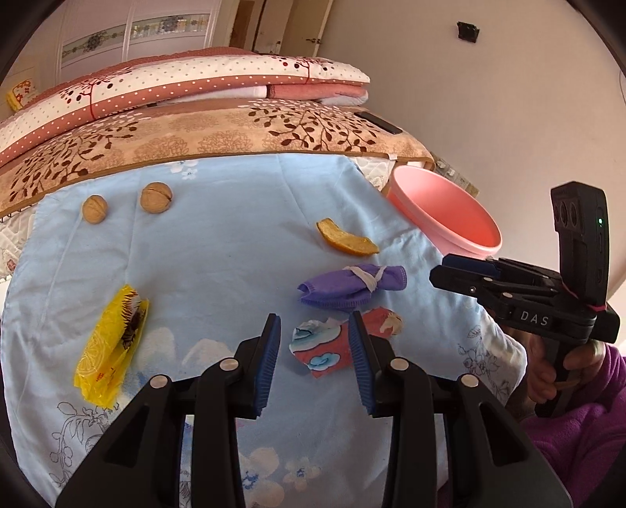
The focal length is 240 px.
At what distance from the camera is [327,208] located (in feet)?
0.99

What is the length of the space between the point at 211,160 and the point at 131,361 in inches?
10.98

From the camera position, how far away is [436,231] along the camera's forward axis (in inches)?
10.92

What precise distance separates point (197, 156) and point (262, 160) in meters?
0.14

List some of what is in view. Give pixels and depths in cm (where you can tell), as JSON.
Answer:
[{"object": "yellow wrapper", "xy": [112, 344]}, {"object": "red scrap", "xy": [329, 348], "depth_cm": 15.2}, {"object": "pale blue sheet", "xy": [219, 266], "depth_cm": 20.4}, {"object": "orange peel", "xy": [346, 243], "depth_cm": 24.5}, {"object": "tied pouch", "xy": [352, 283], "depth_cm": 18.6}]

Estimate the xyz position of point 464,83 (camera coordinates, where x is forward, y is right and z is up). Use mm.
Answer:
(957, 922, 1069)

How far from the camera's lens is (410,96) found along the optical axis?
133.6 cm

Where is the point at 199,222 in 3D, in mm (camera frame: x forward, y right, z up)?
(231, -120, 37)

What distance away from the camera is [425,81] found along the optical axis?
118.4 centimetres

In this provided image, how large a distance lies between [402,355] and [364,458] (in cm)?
9.2

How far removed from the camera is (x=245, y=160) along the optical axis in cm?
32.3

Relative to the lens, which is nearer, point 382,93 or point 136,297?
point 136,297

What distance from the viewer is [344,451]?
4.74 inches

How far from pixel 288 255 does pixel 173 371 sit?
148mm

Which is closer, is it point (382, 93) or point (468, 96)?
point (468, 96)

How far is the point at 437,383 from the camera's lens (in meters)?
0.07

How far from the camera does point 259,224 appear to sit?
25.3 cm

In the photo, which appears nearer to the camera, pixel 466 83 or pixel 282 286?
pixel 282 286
